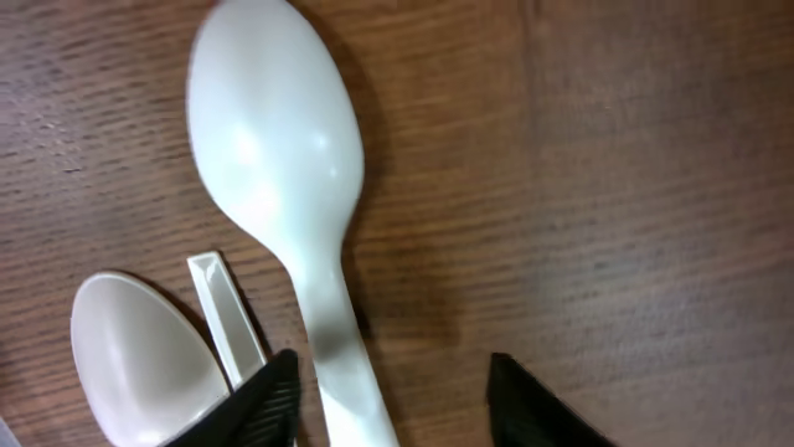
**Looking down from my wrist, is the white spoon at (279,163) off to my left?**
yep

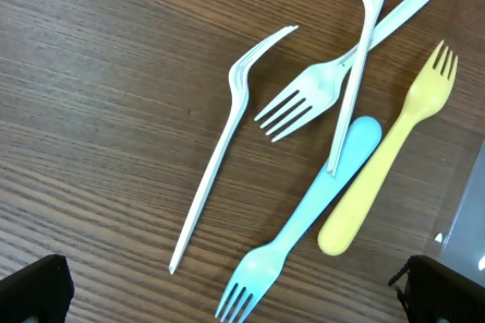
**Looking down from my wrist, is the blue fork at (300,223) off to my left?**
nope

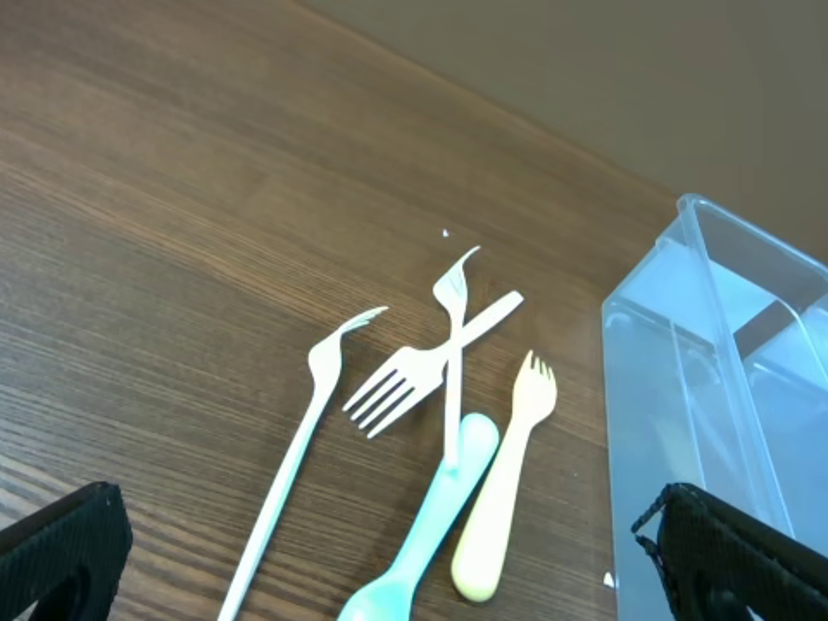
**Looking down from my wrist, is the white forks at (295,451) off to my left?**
yep

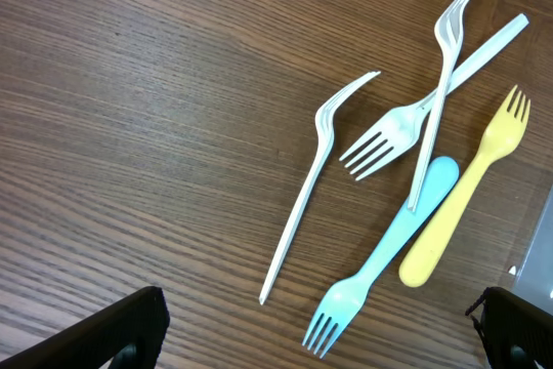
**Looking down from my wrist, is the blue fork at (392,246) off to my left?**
nope

